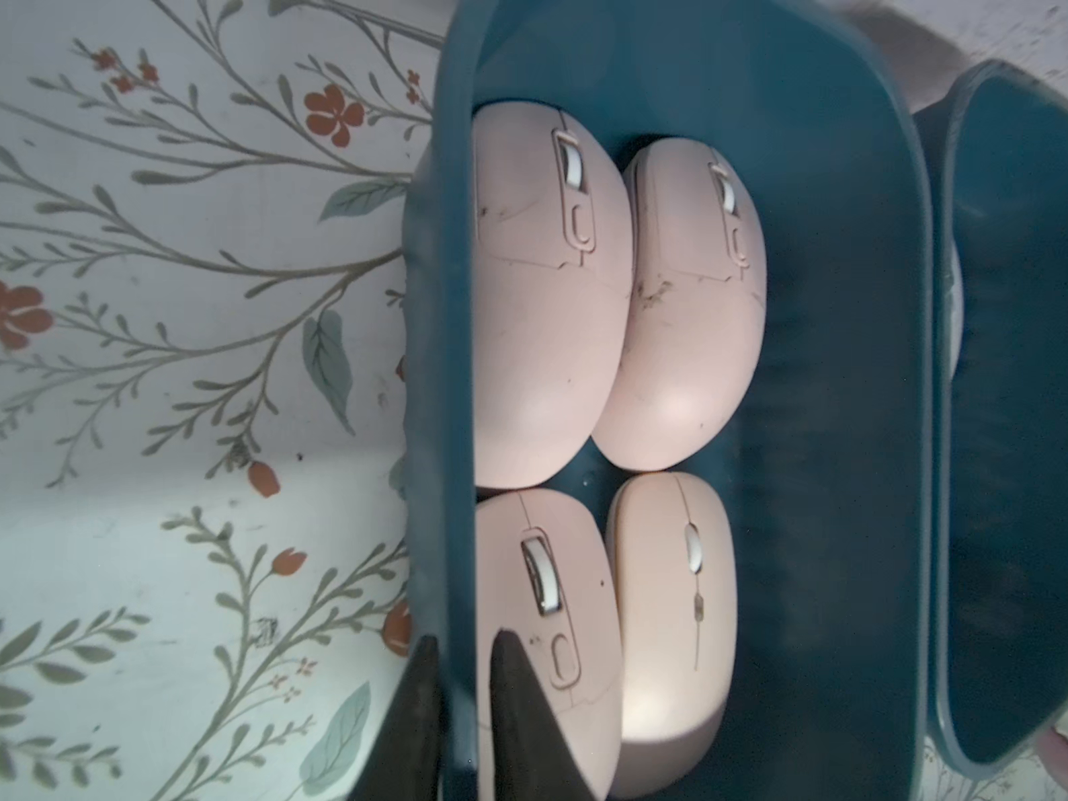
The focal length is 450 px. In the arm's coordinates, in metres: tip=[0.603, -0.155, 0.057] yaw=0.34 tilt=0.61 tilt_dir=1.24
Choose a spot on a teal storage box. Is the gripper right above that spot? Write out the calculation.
Teal storage box: pixel (755, 77)
Going straight down, the gripper lands at: (414, 574)
Gap right in the image: about 0.090 m
Gap up in the image: about 0.138 m
Image right, in the arm's axes = (cos(yaw), sin(yaw)) = (cos(0.34), sin(0.34)) = (0.943, 0.333)
Image up, in the arm's axes = (-sin(yaw), cos(yaw)) = (-0.333, 0.943)
Move = gap right * image right + gap up * image up = 0.090 * (0.943, 0.333) + 0.138 * (-0.333, 0.943) = (0.039, 0.160) m
New position = tip + move = (0.603, -0.155) + (0.039, 0.160) = (0.642, 0.005) m
Distance to move = sqrt(0.039^2 + 0.160^2) = 0.165 m
Lined up (within 0.02 m)? 0.165 >= 0.02, so no
